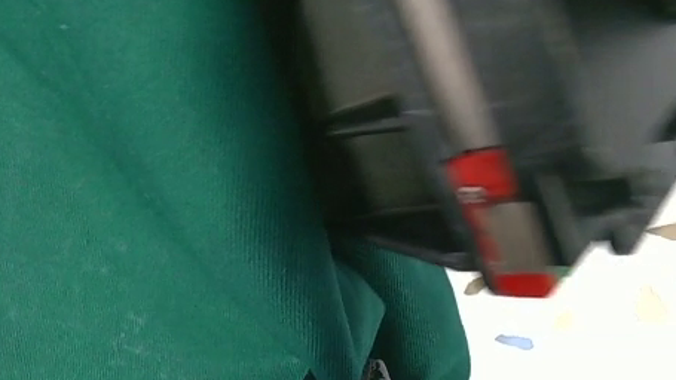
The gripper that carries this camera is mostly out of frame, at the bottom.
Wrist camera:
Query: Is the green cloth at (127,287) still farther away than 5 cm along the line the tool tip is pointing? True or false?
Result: False
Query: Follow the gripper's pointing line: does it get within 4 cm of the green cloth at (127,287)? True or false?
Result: False
